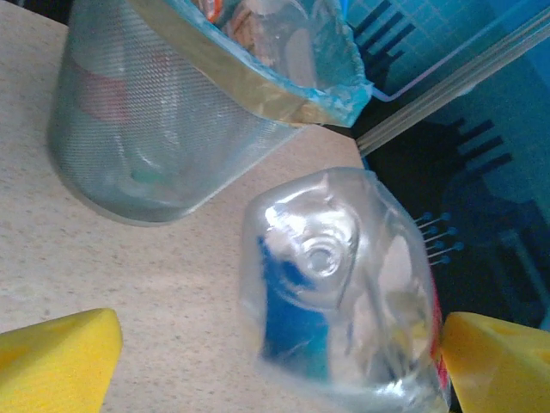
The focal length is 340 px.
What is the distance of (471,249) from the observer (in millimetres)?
727

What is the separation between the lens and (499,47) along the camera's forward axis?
69.7cm

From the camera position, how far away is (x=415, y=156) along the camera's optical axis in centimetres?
84.5

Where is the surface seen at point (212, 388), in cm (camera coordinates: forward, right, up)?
(38.7, -7.3, -21.2)

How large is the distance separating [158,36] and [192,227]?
11.77 inches

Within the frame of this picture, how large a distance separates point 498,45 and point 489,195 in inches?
12.49

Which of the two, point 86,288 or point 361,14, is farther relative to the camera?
point 361,14

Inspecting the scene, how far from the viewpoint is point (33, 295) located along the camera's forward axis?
317mm

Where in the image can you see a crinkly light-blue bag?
(331,82)

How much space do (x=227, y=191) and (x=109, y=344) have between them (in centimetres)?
45.7

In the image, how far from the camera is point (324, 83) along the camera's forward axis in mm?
365

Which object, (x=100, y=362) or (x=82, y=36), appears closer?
(x=100, y=362)

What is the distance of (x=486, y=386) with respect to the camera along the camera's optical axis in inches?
2.91

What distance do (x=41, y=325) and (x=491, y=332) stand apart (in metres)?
0.10

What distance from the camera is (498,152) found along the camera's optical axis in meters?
0.71

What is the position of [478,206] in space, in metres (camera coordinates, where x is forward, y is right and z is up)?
(0.726, 0.445, 0.000)

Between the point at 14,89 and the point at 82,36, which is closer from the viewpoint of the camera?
the point at 82,36

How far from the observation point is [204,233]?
1.563ft
